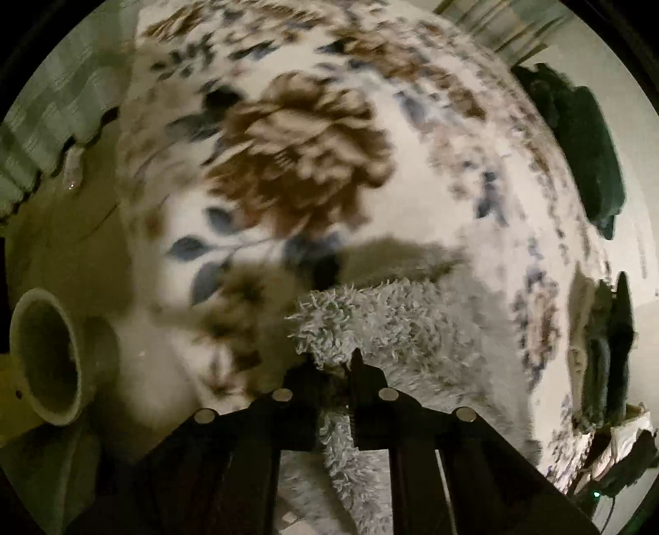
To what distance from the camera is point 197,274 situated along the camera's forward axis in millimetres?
125

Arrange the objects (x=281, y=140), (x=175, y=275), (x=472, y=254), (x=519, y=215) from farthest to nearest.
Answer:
(x=519, y=215), (x=472, y=254), (x=281, y=140), (x=175, y=275)

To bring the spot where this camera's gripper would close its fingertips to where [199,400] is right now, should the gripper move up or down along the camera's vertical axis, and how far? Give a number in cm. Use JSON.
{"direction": "down", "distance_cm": 3.0}

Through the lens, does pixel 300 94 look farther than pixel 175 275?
Yes

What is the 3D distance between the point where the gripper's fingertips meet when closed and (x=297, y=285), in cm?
4.0

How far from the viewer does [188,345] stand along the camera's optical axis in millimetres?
117

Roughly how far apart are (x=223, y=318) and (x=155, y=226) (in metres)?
0.07

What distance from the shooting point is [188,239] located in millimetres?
126

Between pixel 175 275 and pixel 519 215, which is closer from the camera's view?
pixel 175 275

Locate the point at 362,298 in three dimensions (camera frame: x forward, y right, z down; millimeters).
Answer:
(130, 17, 9)

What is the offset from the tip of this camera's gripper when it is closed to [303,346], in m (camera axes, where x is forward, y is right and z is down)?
(-0.018, -0.012, -0.006)

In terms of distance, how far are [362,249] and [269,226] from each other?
0.06m

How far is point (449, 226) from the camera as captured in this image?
19.4cm

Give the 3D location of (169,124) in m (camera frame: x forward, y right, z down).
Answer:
(0.129, -0.117, -0.115)

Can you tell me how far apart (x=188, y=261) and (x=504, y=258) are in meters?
0.28

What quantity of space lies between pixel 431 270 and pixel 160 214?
0.613 feet

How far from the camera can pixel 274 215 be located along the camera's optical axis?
146mm

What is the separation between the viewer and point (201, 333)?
0.394ft

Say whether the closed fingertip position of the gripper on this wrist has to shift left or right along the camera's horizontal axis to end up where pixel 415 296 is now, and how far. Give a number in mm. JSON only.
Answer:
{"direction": "right", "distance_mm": 53}

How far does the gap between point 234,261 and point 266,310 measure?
33 millimetres

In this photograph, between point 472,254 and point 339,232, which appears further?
point 472,254

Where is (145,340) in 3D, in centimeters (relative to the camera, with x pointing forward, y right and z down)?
(10.8, -10.1, 3.2)

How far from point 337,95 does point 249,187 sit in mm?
131

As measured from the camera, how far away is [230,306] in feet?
0.42

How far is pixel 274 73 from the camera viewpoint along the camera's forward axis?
16.8 cm

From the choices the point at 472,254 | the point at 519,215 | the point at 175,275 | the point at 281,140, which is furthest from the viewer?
the point at 519,215

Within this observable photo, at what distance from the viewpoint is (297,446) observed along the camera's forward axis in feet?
0.23
